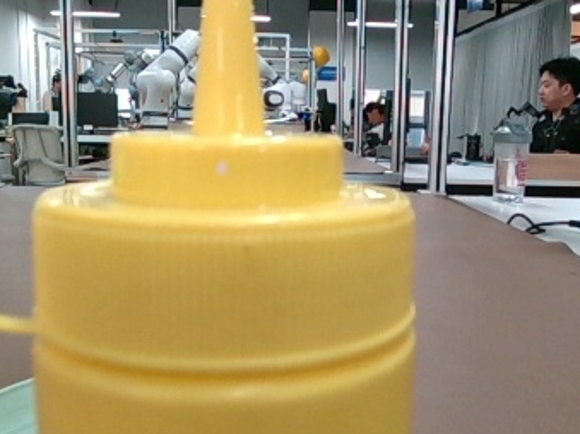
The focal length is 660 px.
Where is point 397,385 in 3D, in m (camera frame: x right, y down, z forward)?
(0.016, 0.025, 0.098)

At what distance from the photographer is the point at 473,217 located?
1300 millimetres

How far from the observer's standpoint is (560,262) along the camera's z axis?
886 mm

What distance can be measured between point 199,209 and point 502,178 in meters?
1.627

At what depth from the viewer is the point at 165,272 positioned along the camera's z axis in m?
0.086

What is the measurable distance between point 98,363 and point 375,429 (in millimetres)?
41

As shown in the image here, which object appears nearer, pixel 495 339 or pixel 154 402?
pixel 154 402

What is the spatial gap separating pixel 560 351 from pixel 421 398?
0.165 m

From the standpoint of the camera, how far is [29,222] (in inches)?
44.64

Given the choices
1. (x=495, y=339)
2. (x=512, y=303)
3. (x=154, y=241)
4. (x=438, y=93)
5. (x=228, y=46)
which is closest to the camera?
(x=154, y=241)

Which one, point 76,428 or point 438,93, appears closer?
point 76,428

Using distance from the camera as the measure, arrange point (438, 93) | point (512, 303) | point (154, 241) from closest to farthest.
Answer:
point (154, 241)
point (512, 303)
point (438, 93)

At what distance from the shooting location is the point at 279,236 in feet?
0.281

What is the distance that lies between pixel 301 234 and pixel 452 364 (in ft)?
1.437

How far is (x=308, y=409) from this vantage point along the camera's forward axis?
89 millimetres

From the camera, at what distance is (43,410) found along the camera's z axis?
3.93 inches

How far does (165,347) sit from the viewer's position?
3.42 inches

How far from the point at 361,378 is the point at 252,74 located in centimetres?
5.1

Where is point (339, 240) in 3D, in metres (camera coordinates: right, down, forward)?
(0.007, 0.003, 0.089)

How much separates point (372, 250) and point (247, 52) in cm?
4.1

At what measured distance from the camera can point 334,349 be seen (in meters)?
0.090

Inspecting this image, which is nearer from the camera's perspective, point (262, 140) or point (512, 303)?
point (262, 140)

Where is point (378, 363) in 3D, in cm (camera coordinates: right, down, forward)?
(1.3, 2.1, 9.5)
